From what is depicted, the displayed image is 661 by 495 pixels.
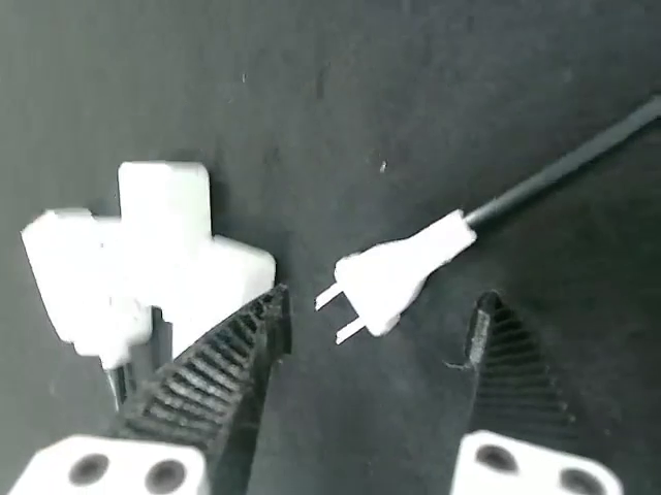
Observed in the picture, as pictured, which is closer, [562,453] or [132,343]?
[562,453]

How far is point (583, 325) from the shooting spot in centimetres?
12.1

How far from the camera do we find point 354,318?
156mm

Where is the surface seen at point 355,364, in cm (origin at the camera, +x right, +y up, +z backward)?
(1.1, -4.2, -15.9)

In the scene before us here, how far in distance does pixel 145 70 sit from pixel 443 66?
0.125 m

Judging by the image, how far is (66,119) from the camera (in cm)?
22.6

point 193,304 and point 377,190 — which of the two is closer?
point 377,190

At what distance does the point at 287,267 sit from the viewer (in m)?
0.168

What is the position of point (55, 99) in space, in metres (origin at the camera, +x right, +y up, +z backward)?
(-0.131, 0.069, -0.228)

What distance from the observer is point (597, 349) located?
0.120 metres

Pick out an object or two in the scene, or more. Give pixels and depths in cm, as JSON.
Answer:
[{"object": "white two-prong plug", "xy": [398, 276], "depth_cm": 13.5}, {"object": "white outlet sockets", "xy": [146, 259], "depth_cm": 17.9}]

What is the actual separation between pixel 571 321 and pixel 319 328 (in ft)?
0.259

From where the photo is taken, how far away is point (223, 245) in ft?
0.560

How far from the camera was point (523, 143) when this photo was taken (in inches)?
4.82

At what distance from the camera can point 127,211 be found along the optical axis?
179mm

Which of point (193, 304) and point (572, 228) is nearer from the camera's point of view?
point (572, 228)

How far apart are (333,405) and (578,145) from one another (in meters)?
0.113

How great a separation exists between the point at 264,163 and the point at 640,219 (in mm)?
113
